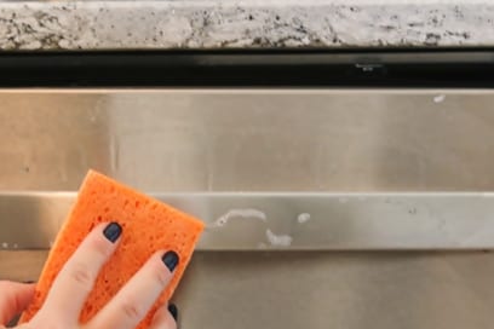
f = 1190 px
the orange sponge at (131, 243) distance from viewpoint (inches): 28
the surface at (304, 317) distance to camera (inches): 29
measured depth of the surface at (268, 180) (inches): 29
